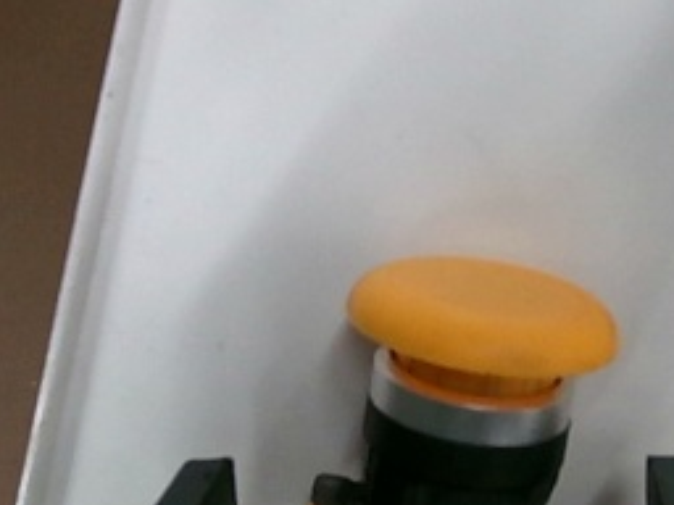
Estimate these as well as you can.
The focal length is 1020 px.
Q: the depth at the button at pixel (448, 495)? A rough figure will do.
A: Roughly 5 inches
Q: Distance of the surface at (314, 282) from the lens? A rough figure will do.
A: Roughly 6 inches
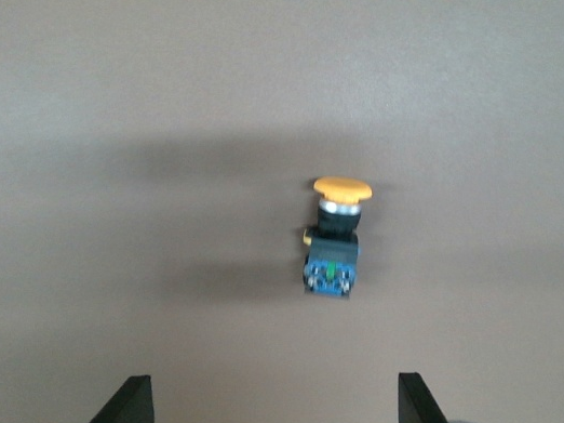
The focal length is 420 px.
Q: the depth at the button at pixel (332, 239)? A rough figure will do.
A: Roughly 11 inches
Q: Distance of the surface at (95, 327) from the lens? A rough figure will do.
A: Roughly 13 inches
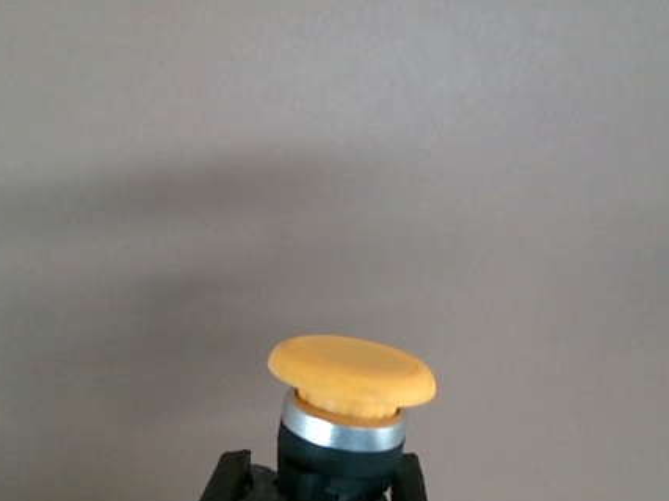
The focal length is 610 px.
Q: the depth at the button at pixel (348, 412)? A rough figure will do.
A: Roughly 5 inches
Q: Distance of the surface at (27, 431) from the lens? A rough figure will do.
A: Roughly 14 inches
